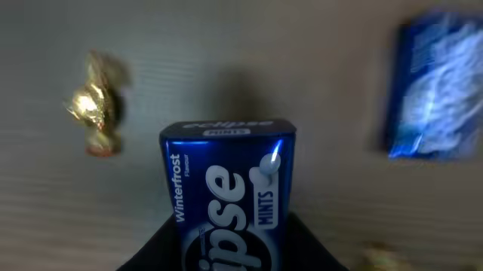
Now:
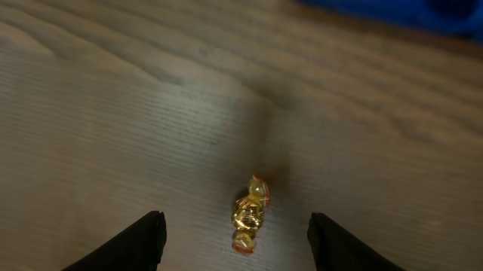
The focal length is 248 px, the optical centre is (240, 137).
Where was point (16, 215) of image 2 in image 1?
out of view
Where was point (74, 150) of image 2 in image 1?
out of view
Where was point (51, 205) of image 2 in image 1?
out of view
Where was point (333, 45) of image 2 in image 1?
out of view
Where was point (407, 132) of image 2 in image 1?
out of view
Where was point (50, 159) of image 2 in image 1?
out of view
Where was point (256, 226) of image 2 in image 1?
moved
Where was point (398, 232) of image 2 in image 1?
[295, 98]
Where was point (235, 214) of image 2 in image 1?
moved
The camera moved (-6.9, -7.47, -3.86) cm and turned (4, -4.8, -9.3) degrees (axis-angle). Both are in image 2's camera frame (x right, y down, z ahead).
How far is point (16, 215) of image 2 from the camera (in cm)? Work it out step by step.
In image 1: out of view, so can't triangulate
Estimated depth ≈ 18.7 cm
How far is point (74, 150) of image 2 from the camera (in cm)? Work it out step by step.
In image 1: out of view, so can't triangulate
Estimated depth ≈ 18.1 cm
